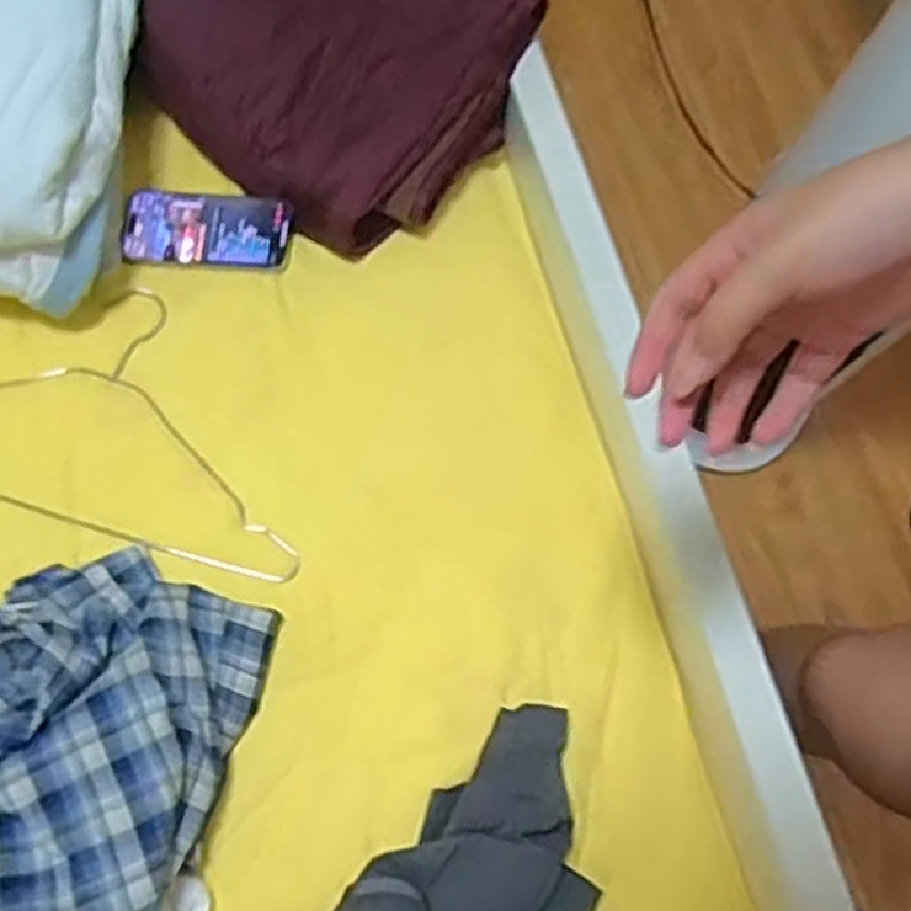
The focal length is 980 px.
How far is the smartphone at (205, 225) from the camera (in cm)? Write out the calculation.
Edge pixels: (122, 225), (291, 235)
True span parallel to the image plane ≈ 14.6 cm
Apparent span = sqrt((291 - 122)^2 + (235 - 225)^2) = 169 px
Distance = focal length * true span / apparent span = 980 * 14.6 / 169 = 84.7 cm
